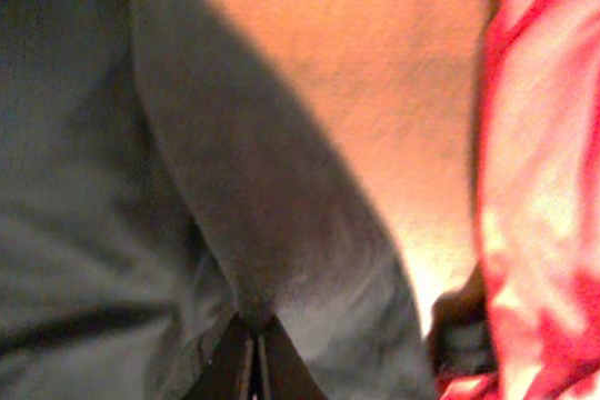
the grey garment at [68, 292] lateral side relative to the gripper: Left.
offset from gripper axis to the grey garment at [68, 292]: Left 0.101 metres, then down 0.056 metres.
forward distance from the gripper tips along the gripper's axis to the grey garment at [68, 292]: 0.083 metres.
